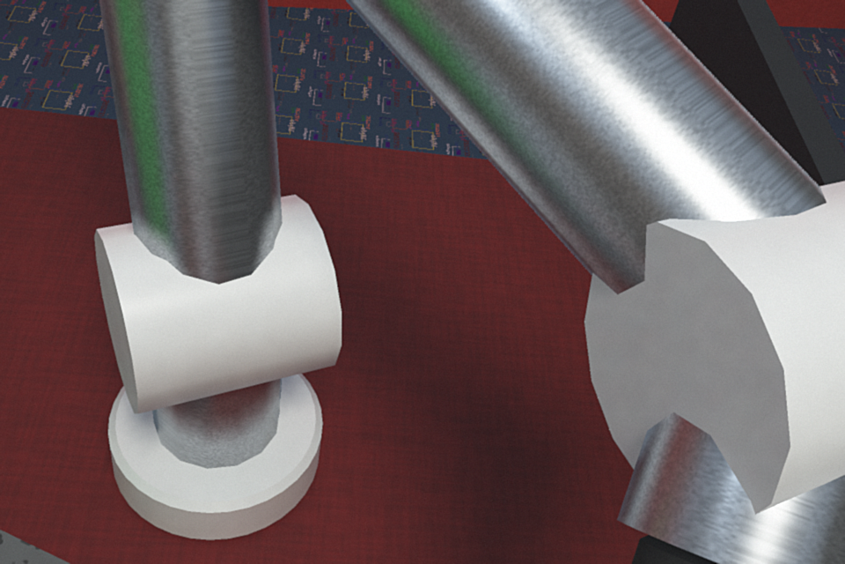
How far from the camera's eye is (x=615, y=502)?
1.877 ft

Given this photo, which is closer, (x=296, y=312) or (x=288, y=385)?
(x=296, y=312)

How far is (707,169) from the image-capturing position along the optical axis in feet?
0.877

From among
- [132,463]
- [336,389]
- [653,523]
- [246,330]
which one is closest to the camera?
[653,523]

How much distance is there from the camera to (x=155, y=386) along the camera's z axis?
0.424 meters

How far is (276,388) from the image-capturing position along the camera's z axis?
498mm

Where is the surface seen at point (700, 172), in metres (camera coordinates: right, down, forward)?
(0.077, -0.030, 0.267)

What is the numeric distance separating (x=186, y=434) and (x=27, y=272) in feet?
0.702

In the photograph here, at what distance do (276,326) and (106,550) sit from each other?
171 millimetres

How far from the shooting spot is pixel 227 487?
1.647ft

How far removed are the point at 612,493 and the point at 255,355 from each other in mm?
251

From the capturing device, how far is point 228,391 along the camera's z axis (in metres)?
0.466

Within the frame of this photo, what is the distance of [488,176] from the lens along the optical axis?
2.534ft

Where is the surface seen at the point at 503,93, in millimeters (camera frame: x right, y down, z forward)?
(24, -55, 283)

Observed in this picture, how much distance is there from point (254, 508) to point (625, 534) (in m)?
0.213

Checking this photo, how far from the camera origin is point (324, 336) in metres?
0.451

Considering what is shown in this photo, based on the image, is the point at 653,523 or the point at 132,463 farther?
the point at 132,463

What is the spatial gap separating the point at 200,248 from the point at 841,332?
0.876 ft

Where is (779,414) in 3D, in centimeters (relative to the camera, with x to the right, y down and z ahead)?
(8.8, 3.3, 23.8)

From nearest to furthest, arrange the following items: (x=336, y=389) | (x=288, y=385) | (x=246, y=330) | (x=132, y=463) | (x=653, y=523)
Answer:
(x=653, y=523) → (x=246, y=330) → (x=132, y=463) → (x=288, y=385) → (x=336, y=389)

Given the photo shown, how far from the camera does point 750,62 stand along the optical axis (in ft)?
1.874

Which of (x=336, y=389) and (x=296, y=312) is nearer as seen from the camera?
(x=296, y=312)

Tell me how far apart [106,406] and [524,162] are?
36.9 centimetres
